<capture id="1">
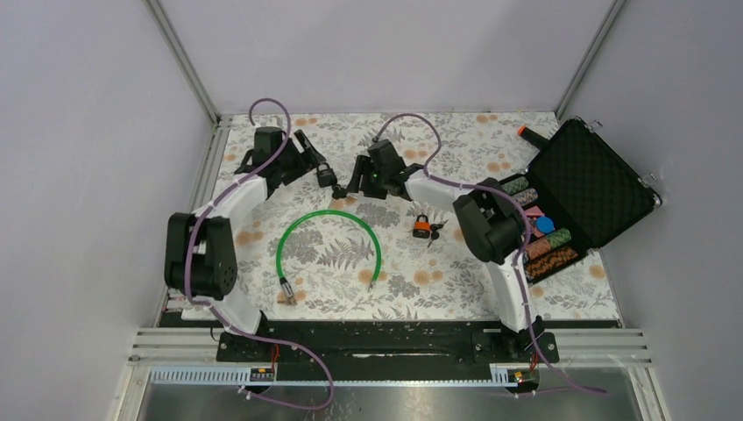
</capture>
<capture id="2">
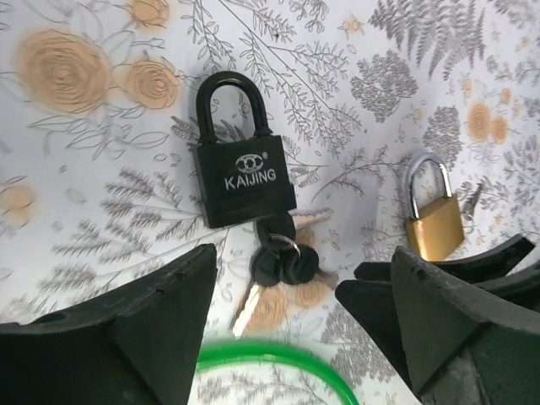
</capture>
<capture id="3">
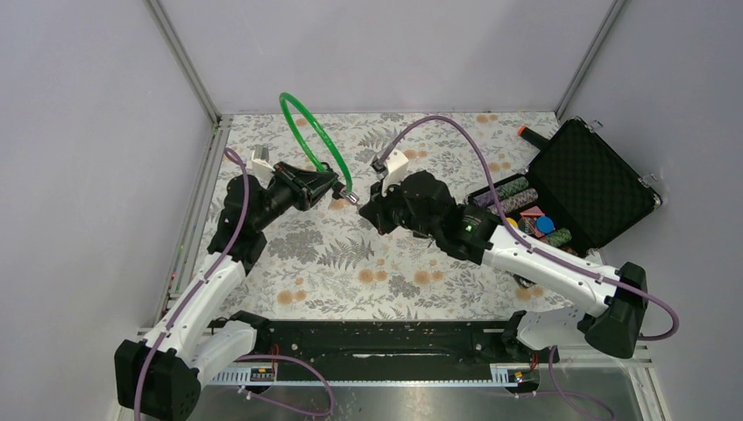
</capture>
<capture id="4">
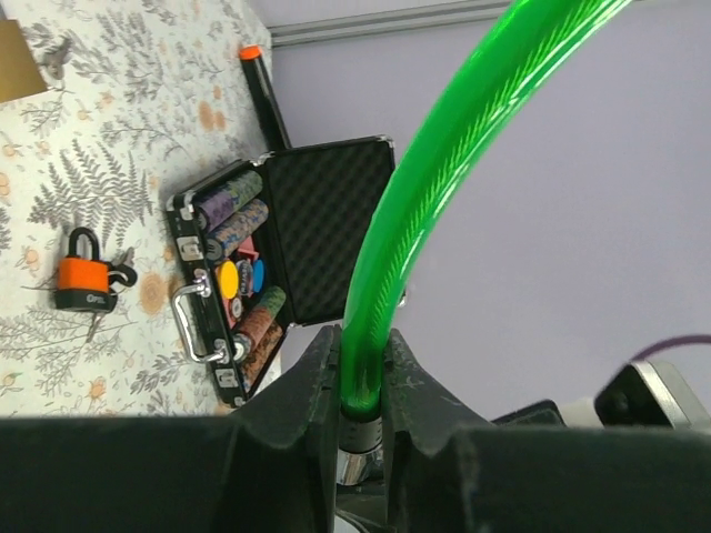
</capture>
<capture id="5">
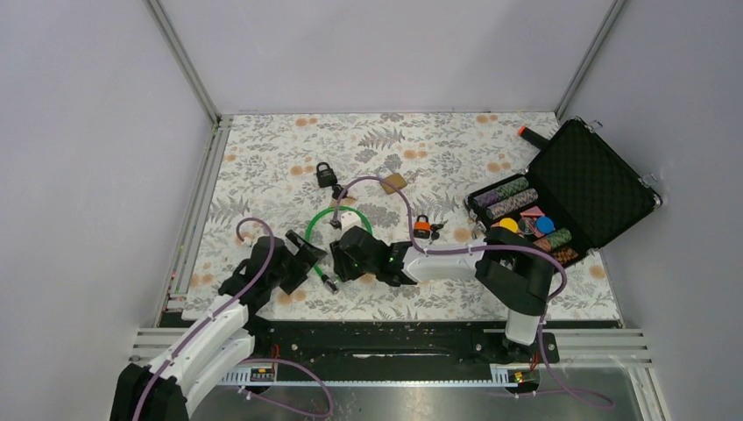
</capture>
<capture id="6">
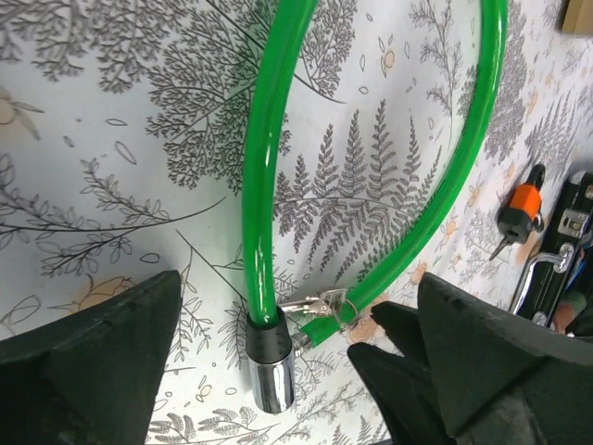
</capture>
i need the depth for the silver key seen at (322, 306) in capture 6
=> 21.7 cm
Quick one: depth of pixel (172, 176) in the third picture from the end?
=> 56.3 cm
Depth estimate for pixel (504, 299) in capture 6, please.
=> 47.3 cm
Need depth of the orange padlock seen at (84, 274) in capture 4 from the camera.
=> 39.8 cm
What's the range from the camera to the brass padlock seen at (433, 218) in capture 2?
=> 31.1 cm
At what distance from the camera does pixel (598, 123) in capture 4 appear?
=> 81.2 cm
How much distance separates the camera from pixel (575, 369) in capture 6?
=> 6.0 cm
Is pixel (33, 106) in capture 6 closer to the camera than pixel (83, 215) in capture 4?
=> Yes
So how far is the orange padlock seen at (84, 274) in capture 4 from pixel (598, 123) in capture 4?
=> 80.6 cm
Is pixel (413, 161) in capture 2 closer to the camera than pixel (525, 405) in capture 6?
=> No
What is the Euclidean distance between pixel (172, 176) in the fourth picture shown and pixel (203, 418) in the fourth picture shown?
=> 57.8 cm
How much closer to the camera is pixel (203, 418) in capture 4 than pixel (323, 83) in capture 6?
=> 13.4 cm
